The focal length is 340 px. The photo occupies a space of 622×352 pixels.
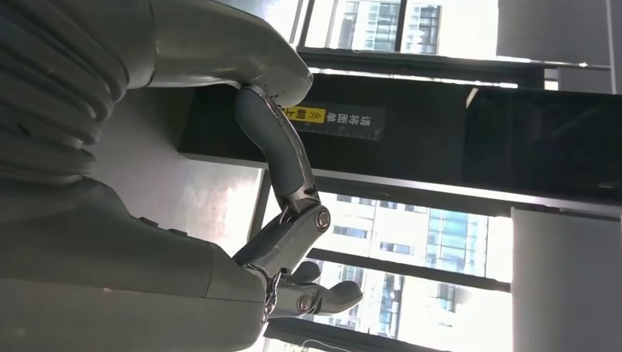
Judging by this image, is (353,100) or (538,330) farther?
(538,330)

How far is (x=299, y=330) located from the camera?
2.46 metres

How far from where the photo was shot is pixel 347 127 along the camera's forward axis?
43.4cm

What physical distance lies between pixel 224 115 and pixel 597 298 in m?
2.52

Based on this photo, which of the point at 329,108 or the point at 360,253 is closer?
the point at 329,108

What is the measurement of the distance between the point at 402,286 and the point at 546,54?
183.0 cm

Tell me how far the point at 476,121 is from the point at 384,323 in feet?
7.73

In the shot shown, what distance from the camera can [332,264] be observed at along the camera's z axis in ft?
8.66

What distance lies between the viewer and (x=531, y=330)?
202.3cm

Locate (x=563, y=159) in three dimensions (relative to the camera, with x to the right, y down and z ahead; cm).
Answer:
(29.1, -1.9, 38.3)

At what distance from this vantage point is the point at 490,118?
16.04 inches

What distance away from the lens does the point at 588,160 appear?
379mm

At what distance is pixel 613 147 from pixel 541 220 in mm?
2142

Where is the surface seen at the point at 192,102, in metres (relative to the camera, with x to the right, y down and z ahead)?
(-0.171, -0.107, 0.488)

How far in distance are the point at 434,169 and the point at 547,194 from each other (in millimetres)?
126

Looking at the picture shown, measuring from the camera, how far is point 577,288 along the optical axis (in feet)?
6.65

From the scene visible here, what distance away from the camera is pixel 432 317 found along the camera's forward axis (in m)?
2.40

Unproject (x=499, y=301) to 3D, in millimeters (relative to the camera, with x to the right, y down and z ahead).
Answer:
(1318, 876, 2340)

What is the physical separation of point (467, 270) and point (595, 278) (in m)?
0.72

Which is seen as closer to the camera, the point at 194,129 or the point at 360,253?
the point at 194,129

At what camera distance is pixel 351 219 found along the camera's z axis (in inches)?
105.17
